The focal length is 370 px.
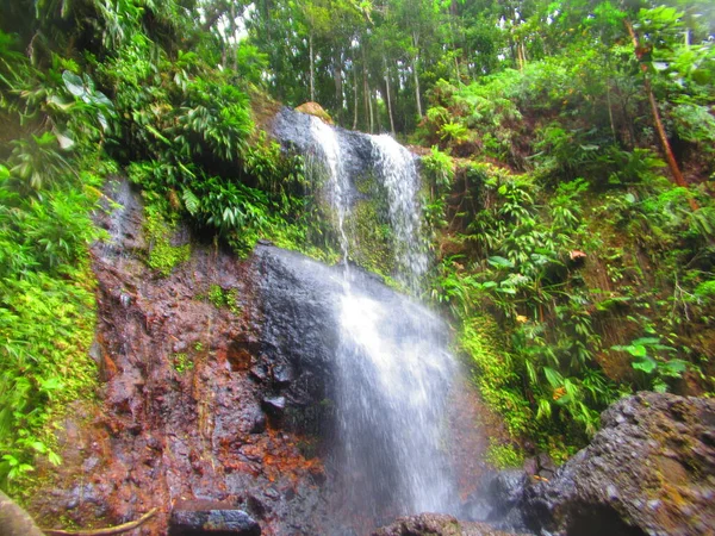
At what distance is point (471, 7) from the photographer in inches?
631

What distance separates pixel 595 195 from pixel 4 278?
9059 mm

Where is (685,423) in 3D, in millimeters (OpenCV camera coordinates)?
(2984, 1414, 3355)

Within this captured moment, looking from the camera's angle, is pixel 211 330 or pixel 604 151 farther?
pixel 604 151

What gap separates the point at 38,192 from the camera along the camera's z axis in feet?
12.3

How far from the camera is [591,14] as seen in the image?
7.59m

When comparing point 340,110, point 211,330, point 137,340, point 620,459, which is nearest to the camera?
point 620,459

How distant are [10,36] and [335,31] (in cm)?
1026

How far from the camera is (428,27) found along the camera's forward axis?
1301 cm

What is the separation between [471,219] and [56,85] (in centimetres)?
716

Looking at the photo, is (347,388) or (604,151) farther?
(604,151)

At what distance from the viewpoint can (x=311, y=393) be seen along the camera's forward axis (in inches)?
188

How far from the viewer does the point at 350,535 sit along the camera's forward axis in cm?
402

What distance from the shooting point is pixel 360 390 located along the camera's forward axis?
503cm

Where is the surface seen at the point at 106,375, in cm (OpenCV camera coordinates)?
(-244, 105, 360)

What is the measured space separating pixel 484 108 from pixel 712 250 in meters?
6.28

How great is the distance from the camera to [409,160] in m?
8.30

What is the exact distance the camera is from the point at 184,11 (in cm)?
741

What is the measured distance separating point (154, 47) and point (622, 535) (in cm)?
832

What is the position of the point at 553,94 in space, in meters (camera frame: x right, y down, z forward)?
(5.07, -4.49, 9.55)

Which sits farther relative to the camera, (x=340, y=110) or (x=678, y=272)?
(x=340, y=110)

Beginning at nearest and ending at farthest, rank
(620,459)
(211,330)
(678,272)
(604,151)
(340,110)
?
(620,459) → (211,330) → (678,272) → (604,151) → (340,110)

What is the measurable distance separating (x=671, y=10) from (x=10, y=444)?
1065 cm
